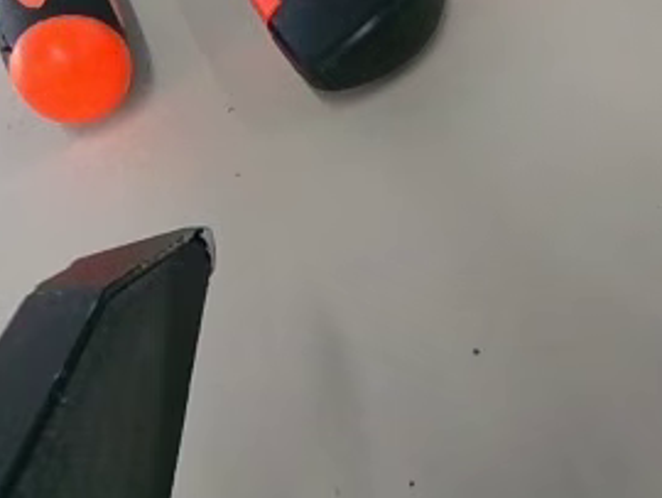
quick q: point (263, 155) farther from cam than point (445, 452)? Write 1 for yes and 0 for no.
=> 1
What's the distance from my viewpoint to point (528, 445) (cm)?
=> 12.6
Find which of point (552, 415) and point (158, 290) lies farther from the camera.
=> point (552, 415)
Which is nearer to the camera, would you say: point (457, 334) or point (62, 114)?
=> point (457, 334)
